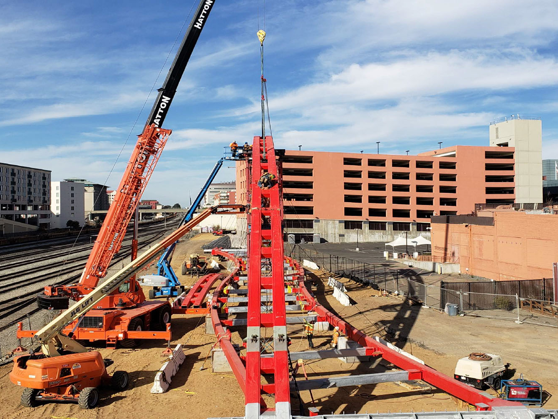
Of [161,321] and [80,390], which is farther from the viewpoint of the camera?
[161,321]

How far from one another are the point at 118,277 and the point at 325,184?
62.2m

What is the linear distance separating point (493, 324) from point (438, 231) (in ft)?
80.2

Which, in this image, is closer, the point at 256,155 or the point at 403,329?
the point at 256,155

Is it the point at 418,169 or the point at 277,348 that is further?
the point at 418,169

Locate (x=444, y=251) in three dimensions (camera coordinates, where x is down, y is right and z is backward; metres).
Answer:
(4.40, 17.47, -44.16)

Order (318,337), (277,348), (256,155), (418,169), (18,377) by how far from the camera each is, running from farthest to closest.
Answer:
(418,169) → (318,337) → (256,155) → (18,377) → (277,348)

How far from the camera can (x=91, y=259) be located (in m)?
18.6

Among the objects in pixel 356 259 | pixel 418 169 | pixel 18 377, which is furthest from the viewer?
pixel 418 169

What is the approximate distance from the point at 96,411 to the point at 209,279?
15.5 m

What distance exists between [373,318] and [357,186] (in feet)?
183

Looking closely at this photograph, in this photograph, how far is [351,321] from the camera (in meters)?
23.2

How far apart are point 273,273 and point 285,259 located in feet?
70.8

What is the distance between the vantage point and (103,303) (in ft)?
61.7

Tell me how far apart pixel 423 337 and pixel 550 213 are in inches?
772

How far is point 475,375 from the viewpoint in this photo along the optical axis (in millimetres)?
13294

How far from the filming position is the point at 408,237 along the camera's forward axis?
75613 mm

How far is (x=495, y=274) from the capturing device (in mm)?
34699

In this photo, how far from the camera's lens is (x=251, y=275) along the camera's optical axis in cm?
1158

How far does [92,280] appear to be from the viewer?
1848 cm

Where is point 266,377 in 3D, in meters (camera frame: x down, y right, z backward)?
(5.93, -0.44, -14.99)

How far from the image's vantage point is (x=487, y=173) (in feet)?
258

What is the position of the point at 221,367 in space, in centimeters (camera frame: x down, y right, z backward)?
(577, -211, -1558)
